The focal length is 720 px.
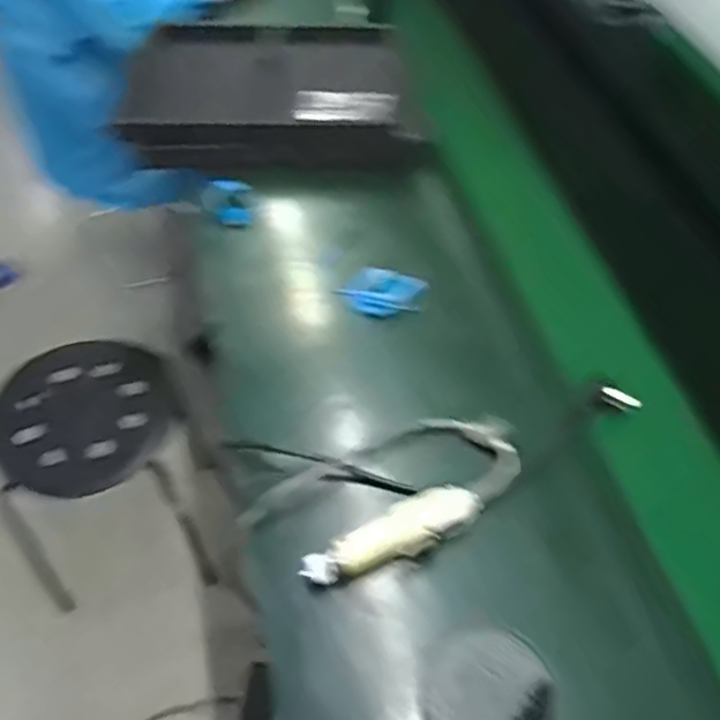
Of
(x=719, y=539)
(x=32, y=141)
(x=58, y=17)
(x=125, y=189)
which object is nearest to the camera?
(x=719, y=539)

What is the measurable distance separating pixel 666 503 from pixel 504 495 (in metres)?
0.16

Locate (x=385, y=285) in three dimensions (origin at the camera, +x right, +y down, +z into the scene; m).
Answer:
(0.033, -0.096, 0.927)

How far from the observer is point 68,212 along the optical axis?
209.8cm

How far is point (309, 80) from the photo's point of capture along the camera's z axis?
1.23 m

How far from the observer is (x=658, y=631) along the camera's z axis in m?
0.70

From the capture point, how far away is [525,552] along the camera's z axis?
29.92 inches

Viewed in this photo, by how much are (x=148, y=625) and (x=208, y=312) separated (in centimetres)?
71.1

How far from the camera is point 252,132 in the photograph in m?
1.08

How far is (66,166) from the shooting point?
66.98 inches

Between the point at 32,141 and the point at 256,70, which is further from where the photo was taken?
the point at 32,141

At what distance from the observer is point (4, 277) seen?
2043 millimetres

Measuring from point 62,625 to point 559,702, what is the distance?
1078 mm

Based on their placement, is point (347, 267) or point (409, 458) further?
point (347, 267)

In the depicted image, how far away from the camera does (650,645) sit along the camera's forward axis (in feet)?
2.28

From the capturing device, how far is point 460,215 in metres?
1.03

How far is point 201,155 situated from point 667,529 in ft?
2.68

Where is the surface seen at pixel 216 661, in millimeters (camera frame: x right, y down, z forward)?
(-259, 544, 1300)

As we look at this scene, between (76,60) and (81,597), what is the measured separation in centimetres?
107.9

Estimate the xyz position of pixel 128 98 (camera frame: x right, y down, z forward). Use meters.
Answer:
(-0.414, -0.468, 1.291)

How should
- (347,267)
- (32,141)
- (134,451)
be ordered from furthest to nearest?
(32,141) → (134,451) → (347,267)

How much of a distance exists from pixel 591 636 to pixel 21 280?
73.85 inches
